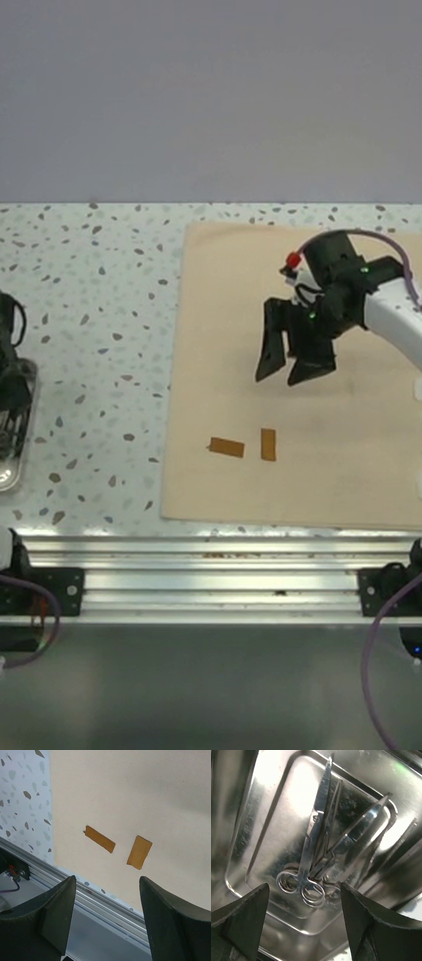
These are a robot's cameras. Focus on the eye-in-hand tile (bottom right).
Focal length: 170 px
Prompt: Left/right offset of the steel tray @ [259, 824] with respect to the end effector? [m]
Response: 0.044 meters left.

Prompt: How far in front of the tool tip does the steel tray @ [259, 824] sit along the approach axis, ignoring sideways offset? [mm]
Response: Roughly 52 millimeters.

